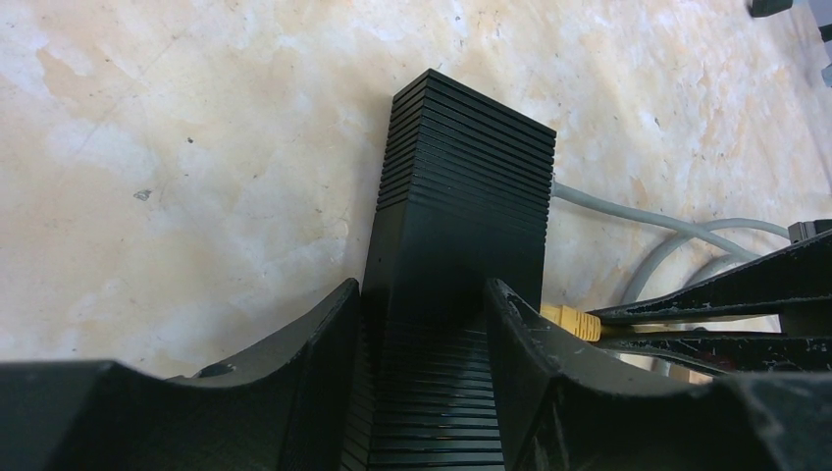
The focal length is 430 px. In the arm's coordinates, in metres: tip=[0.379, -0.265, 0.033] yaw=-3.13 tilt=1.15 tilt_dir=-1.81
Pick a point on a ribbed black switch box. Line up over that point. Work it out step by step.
Ribbed black switch box: at (466, 171)
Spot straight below the gripper: (422, 290)
Offset right in the picture ≈ 0.012 m
Offset up in the picture ≈ 0.043 m
Picture right, in the arm's axes = (cos(yaw), sin(yaw)) = (cos(-3.13), sin(-3.13)) = (-1.000, -0.012)
Picture up, in the arm's axes = (-sin(yaw), cos(yaw)) = (0.012, -1.000)
Move = offset right · picture right + offset up · picture up = 0.012 · (-1.000, -0.012) + 0.043 · (0.012, -1.000) = (-0.011, -0.043) m
New position = tip + move = (0.379, -0.265) + (-0.011, -0.043) = (0.368, -0.308) m
Distance to move = √((-0.011)² + (-0.043)²) = 0.044 m
Lined up already (within 0.02 m)? 0.044 ≥ 0.02, so no
